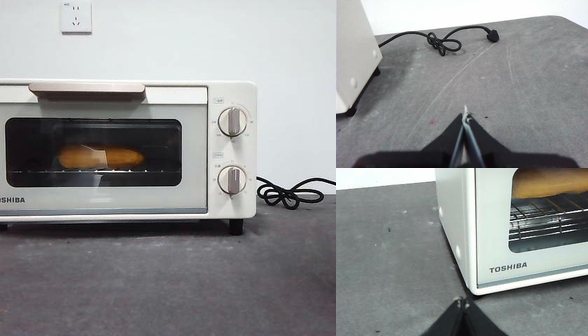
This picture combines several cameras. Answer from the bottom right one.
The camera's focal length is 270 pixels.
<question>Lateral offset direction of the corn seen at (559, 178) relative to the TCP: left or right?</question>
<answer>With the gripper as reference, the corn seen at (559, 178) sits to the right.</answer>
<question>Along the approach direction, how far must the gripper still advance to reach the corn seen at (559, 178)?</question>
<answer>Along the gripper's pointing direction, the corn seen at (559, 178) lies ahead of the fingertips by 23.9 cm.</answer>
